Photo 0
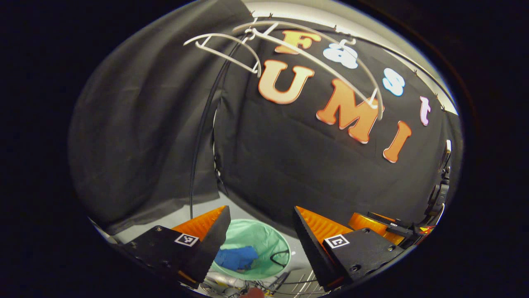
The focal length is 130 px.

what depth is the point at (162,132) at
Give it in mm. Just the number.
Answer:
558
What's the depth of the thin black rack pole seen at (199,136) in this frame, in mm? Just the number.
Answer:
420
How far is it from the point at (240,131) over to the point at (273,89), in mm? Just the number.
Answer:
391
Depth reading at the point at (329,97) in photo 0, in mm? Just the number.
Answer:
599
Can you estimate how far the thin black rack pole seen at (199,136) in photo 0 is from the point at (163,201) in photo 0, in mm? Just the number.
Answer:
713
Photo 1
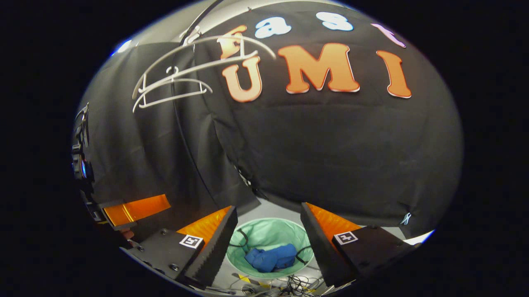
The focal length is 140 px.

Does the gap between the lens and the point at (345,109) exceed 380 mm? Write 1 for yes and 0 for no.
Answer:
1
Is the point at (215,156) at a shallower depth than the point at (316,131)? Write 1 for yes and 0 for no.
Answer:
0
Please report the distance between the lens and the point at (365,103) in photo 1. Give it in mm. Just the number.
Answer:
445
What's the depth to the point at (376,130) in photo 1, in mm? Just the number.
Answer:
474
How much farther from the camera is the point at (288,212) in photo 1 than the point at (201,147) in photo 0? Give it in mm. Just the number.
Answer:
539
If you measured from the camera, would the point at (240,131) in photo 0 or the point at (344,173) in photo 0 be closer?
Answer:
point at (344,173) in photo 0
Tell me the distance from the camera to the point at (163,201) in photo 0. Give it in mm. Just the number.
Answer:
670
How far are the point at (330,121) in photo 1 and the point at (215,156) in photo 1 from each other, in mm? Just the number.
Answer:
957
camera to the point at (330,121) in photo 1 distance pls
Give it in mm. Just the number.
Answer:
601
